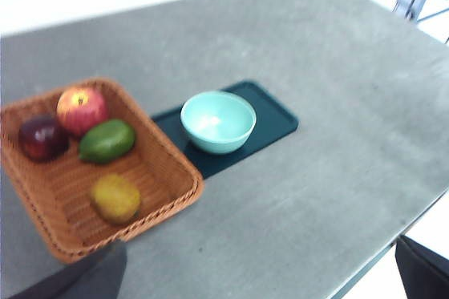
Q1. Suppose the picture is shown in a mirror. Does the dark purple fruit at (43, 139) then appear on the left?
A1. no

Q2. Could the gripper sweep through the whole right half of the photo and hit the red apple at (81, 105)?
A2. no

